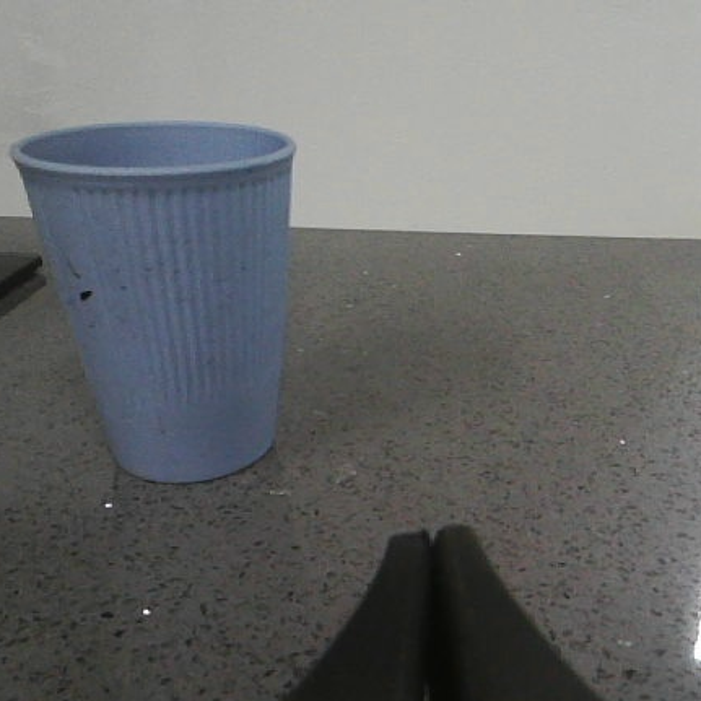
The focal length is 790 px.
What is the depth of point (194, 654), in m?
0.20
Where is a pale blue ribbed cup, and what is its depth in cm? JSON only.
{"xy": [161, 218], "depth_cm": 22.1}
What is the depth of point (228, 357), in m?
0.25
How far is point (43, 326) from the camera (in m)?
0.39
